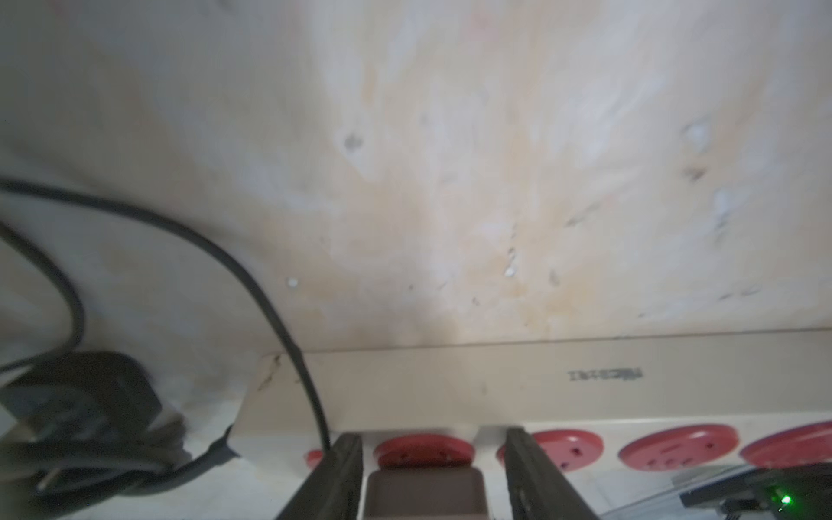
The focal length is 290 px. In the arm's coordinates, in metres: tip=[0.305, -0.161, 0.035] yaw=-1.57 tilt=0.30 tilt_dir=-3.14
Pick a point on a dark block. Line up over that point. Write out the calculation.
Dark block: at (423, 492)
Going straight down, the gripper lands at: (426, 441)
Gap right in the picture ≈ -0.001 m
Gap up in the picture ≈ -0.010 m
Picture right, in the arm's axes = (cos(yaw), sin(yaw)) = (cos(-1.57), sin(-1.57)) = (0.001, -1.000)
Picture up, in the arm's axes = (-sin(yaw), cos(yaw)) = (1.000, 0.001)
Move = gap right * picture right + gap up * picture up = -0.001 * (0.001, -1.000) + (-0.010) * (1.000, 0.001) = (-0.010, 0.001) m
Goal = tip + move = (0.305, -0.161) + (-0.010, 0.001) = (0.295, -0.160) m
Distance to move = sqrt((-0.010)^2 + 0.001^2) = 0.010 m
Lined up to begin with (within 0.02 m)? 0.010 < 0.02, so yes
